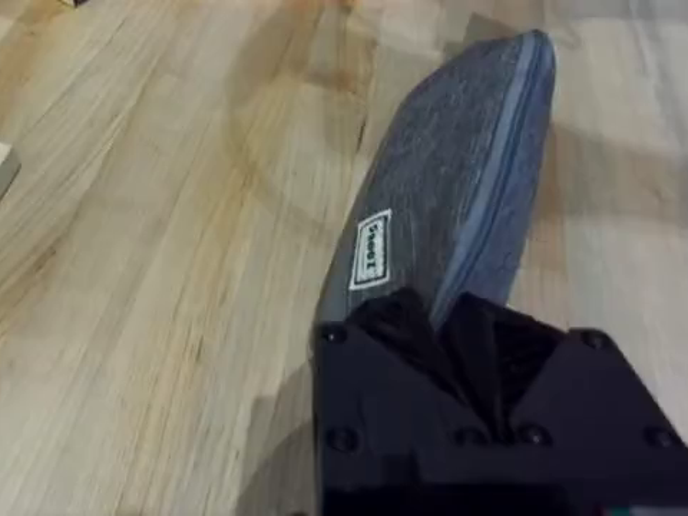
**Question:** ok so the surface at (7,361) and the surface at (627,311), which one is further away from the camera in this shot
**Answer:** the surface at (627,311)

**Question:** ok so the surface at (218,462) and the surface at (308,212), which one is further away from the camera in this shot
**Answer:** the surface at (308,212)

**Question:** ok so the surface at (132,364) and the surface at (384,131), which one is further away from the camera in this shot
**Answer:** the surface at (384,131)

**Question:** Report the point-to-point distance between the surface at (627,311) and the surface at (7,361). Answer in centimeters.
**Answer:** 32.2 cm

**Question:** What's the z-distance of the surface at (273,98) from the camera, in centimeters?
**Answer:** 33.2 cm

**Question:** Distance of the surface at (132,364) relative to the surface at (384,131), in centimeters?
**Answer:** 21.1 cm

